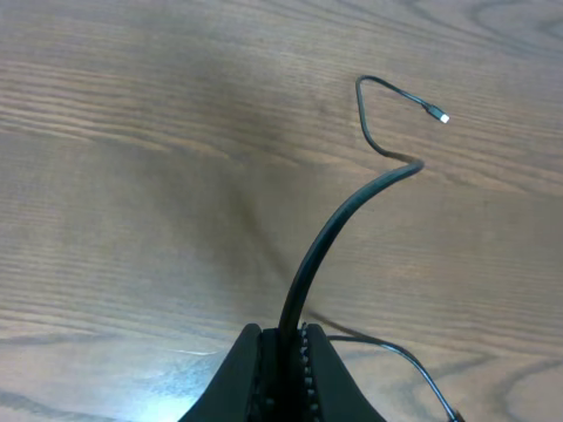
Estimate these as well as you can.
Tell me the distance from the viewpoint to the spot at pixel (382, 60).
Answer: 458 millimeters
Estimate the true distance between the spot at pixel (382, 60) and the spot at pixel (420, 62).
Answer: 49 millimeters
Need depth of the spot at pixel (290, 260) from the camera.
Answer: 376 millimeters
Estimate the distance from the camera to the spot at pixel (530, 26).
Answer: 509 millimeters
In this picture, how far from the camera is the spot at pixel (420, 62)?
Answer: 466 millimeters
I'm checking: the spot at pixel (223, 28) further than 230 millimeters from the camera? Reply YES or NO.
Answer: YES
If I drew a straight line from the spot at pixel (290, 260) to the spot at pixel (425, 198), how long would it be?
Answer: 166 millimeters
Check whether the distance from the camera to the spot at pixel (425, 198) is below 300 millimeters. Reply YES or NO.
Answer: NO
